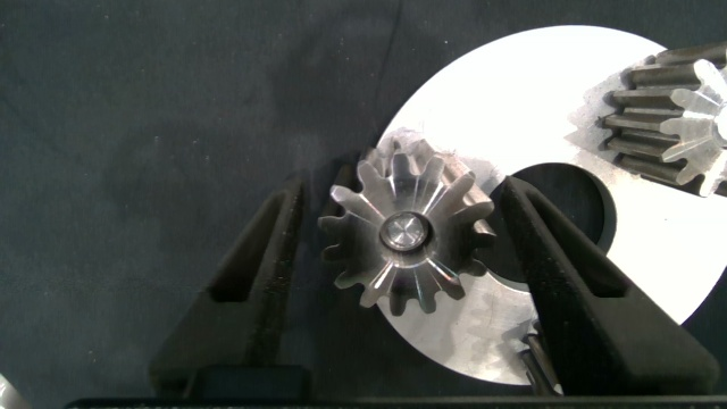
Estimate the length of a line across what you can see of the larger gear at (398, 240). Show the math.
True size ≈ 4.5 cm
Edge pixels: (360, 283), (465, 167)
Size in pixels = √((465 - 360)² + (283 - 167)²) = 156 px
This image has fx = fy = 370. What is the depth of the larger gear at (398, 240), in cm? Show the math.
Distance from the camera = focal length × true size / size in pixels = 370 × 4.5 / 156 = 10.7 cm
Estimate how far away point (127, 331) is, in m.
0.17
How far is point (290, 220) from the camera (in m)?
0.10
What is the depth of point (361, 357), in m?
0.16
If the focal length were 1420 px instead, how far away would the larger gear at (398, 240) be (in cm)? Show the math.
Distance from the camera = focal length × true size / size in pixels = 1420 × 4.5 / 156 = 41.0 cm
